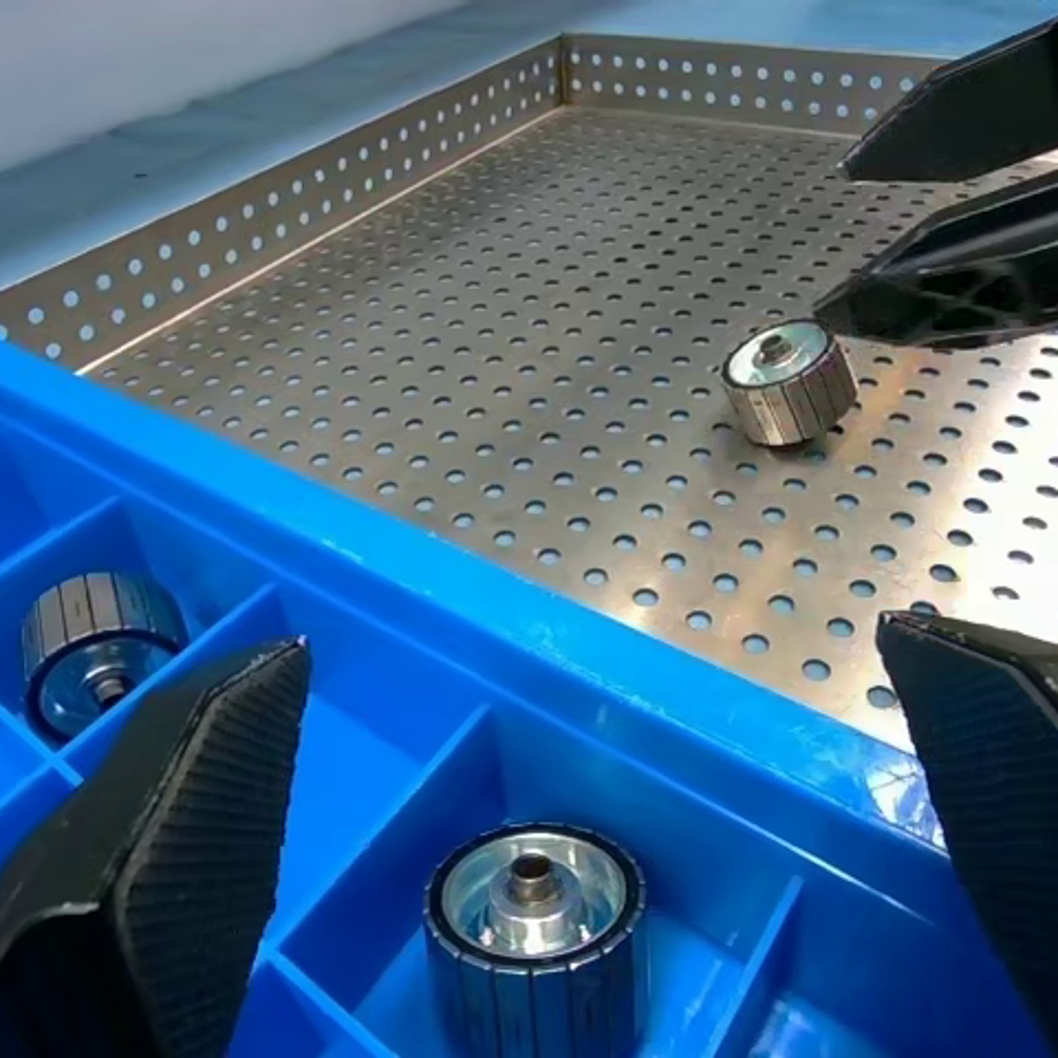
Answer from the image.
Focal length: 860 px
A grasp on the round shiny metal roller @ (790, 384) requires a jaw opening of about 3.7 cm.
The distance from the camera to the round shiny metal roller @ (790, 384) is 25.5 cm.
